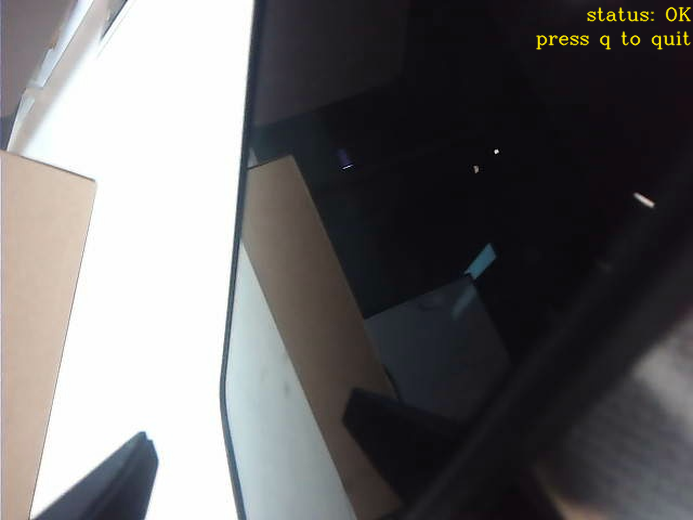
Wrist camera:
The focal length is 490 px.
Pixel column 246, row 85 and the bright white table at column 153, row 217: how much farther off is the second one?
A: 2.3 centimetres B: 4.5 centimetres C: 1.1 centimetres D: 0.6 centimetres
B
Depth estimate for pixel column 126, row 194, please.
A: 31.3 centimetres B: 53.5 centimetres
A
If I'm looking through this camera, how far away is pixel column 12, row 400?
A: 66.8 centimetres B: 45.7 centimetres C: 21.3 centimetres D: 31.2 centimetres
D
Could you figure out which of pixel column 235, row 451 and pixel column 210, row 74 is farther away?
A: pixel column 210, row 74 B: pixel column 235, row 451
A
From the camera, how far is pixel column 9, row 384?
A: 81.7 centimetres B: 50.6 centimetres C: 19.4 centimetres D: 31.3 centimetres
D
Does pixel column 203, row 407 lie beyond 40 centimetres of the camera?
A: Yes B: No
B
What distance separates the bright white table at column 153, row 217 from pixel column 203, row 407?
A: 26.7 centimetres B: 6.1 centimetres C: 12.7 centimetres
C
